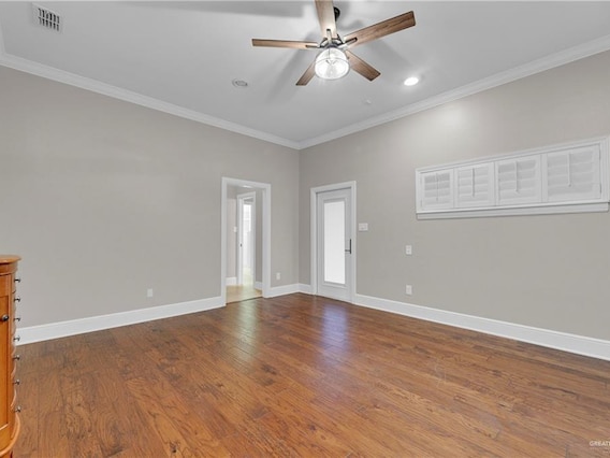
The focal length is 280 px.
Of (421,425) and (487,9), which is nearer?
(421,425)

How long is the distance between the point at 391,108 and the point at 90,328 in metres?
5.08

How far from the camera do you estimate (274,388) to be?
2213 millimetres

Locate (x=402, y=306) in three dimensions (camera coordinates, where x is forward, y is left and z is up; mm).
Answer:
(4195, -1483, -1186)

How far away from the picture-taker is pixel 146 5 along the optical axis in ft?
7.67

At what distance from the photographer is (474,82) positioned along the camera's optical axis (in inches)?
136

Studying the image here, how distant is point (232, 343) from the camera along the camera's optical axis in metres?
3.13

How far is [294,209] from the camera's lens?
5885 mm

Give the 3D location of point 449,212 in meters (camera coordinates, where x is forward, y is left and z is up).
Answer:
(3.73, -1.96, 0.23)

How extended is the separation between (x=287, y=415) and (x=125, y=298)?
295cm

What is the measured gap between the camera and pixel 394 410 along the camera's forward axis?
194cm

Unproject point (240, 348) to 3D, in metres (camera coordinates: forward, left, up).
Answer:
(2.98, 0.70, -1.29)

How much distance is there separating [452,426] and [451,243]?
245cm

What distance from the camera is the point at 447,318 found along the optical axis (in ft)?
12.2

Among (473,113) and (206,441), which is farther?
(473,113)

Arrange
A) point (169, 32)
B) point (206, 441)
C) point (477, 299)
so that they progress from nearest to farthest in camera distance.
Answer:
point (206, 441) < point (169, 32) < point (477, 299)

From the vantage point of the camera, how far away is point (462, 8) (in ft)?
7.70

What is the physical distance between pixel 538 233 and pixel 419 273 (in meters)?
1.47

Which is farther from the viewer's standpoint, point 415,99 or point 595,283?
point 415,99

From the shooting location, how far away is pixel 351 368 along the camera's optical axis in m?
2.55

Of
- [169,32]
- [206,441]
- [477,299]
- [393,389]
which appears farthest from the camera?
[477,299]

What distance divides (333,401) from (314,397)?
15cm

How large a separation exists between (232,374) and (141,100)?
3.77m
